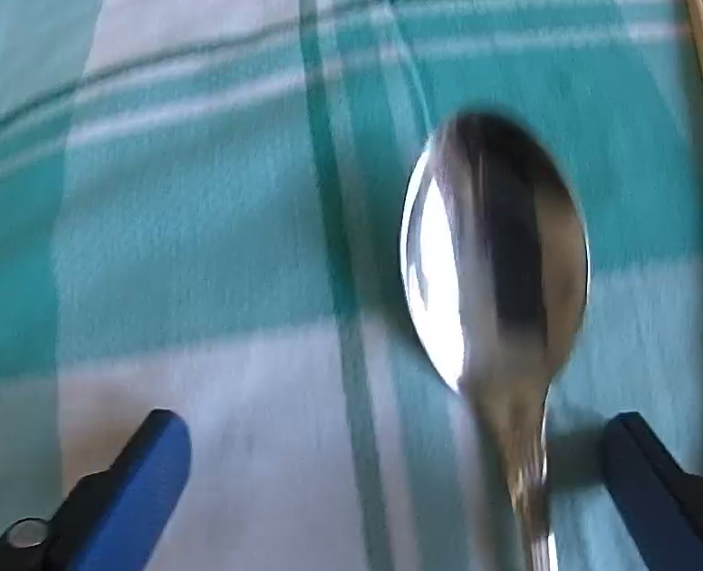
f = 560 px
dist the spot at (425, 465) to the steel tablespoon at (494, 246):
0.05 meters
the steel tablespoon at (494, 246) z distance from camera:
0.12 meters
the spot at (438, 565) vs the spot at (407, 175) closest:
the spot at (438, 565)
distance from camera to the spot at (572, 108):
0.14 meters
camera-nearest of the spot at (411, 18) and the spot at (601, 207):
the spot at (601, 207)
